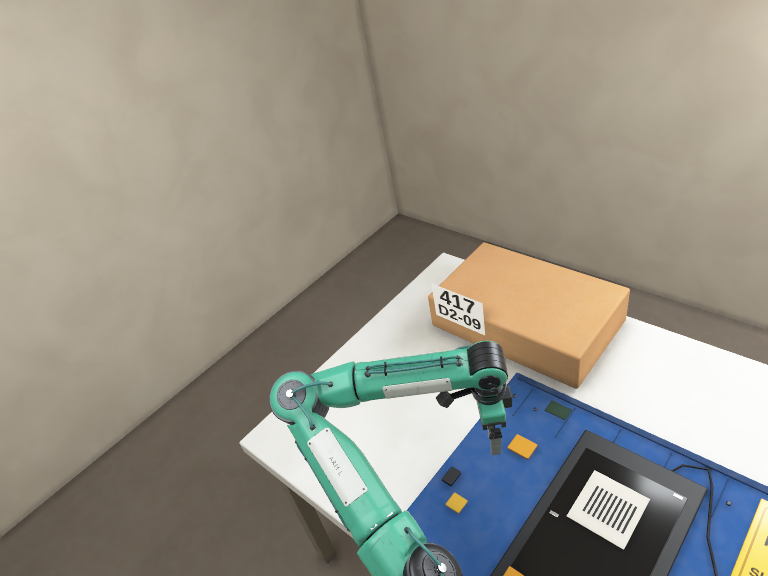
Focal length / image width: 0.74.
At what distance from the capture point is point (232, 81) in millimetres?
2538

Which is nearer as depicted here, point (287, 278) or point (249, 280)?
point (249, 280)

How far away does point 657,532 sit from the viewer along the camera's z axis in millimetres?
1226

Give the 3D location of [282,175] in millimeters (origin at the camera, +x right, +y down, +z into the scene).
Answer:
(-520, -576, 2924)

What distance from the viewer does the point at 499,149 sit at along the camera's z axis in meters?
2.90

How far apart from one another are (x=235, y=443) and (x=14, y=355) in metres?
0.95

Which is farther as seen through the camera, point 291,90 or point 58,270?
point 291,90

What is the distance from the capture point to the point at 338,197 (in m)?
3.29

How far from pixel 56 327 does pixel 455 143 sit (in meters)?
2.09

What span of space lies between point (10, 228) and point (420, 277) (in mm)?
1487

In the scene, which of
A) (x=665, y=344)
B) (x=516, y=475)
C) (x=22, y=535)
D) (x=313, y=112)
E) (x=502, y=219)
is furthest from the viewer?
(x=502, y=219)

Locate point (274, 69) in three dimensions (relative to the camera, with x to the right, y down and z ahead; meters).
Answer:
(-0.515, -1.027, 2.684)

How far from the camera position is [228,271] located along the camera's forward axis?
2.86 m

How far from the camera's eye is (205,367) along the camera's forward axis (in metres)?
2.94

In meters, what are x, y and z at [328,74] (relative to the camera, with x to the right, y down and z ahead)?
(-0.286, -1.100, 2.940)

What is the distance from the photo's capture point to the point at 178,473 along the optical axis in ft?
8.17

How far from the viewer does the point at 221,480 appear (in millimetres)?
2424

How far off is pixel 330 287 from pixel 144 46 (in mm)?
1558

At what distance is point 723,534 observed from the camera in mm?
1212

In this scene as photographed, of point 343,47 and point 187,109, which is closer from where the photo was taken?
point 187,109

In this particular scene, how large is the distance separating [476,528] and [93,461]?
2.04m

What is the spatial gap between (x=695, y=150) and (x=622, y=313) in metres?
1.02

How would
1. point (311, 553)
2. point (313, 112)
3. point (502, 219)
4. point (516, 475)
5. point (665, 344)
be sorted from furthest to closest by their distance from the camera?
point (502, 219) → point (313, 112) → point (311, 553) → point (665, 344) → point (516, 475)
